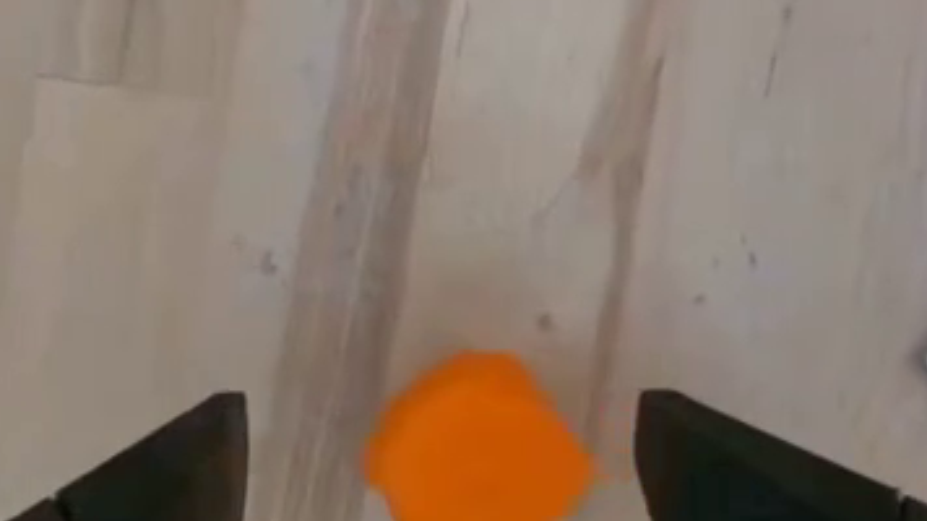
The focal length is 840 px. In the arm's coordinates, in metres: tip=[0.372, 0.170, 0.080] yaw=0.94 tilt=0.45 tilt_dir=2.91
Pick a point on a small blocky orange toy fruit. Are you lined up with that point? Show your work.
Small blocky orange toy fruit: pixel (477, 457)
Where the gripper would land: (461, 393)
Error right in the picture ≈ 0.002 m
Error up in the picture ≈ -0.012 m
Picture right, in the arm's axes = (cos(yaw), sin(yaw)) = (cos(0.94), sin(0.94)) = (0.590, 0.808)
Picture up, in the arm's axes = (-sin(yaw), cos(yaw)) = (-0.808, 0.590)
Move = error right × picture right + error up × picture up = 0.002 × (0.590, 0.808) + (-0.012) × (-0.808, 0.590) = (0.011, -0.005) m
New position = tip + move = (0.372, 0.170) + (0.011, -0.005) = (0.383, 0.165) m
Distance to move = √(0.011² + (-0.005)²) = 0.012 m
Lined up (within 0.02 m)? 0.012 < 0.02, so yes
